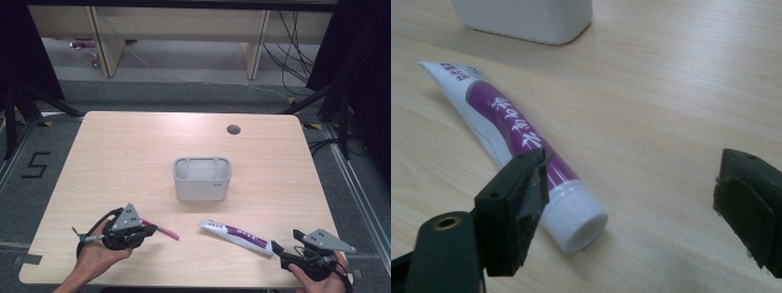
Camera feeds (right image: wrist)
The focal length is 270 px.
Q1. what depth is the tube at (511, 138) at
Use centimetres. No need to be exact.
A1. Depth: 15 centimetres.

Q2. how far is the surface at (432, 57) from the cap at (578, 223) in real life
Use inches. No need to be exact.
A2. Best guess: 10 inches.

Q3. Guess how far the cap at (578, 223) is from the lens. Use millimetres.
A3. Roughly 119 millimetres from the viewpoint.

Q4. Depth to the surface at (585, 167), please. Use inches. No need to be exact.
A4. About 7 inches.

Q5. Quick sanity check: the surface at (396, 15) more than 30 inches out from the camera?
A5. No

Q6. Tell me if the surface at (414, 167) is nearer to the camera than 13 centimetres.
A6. No

